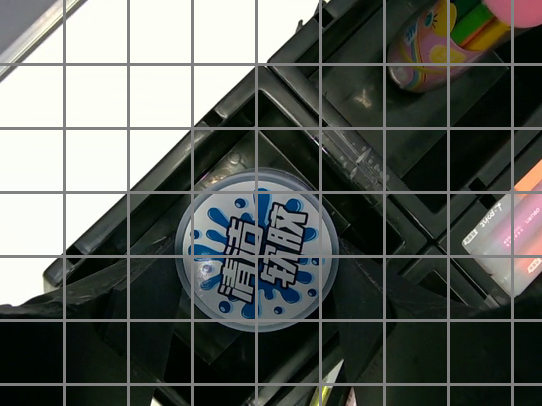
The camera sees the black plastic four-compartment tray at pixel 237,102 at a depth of 15.3 centimeters.
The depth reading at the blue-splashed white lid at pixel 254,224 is 12.5 centimeters.
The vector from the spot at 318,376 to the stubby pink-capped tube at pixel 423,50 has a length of 18.6 centimeters.
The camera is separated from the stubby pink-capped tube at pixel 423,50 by 19.0 centimeters.
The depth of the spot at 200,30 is 22.8 centimeters.
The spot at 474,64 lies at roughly 18.5 centimeters from the camera.
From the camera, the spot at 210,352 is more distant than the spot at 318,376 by 7.4 centimeters.
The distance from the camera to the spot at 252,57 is 23.1 centimeters.
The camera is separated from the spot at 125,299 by 8.7 centimeters.
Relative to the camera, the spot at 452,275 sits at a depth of 16.4 centimeters.
